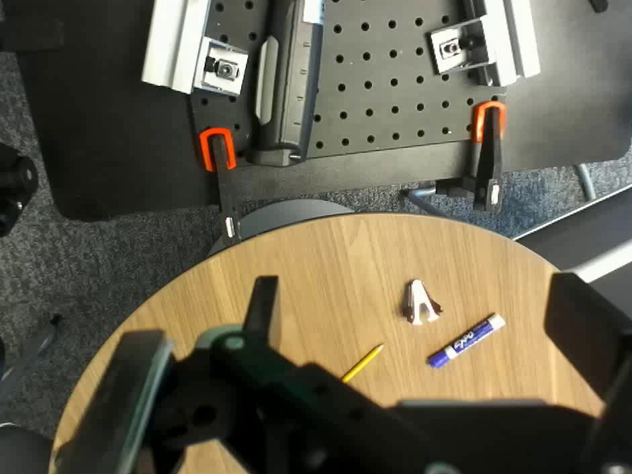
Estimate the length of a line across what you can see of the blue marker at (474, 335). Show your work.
Physical size ≈ 12.8 cm
Edges: (429, 365), (502, 317)
Size in the image = √((502 − 429)² + (365 − 317)²) = 87 px
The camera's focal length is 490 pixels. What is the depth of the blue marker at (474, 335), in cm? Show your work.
Distance from the camera = focal length × physical size / size in the image = 490 × 12.8 / 87 = 72.1 cm
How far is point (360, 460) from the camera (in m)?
0.074
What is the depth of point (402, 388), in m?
0.746
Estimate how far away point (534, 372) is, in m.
0.784
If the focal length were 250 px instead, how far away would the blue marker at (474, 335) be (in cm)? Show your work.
Distance from the camera = focal length × physical size / size in the image = 250 × 12.8 / 87 = 36.8 cm
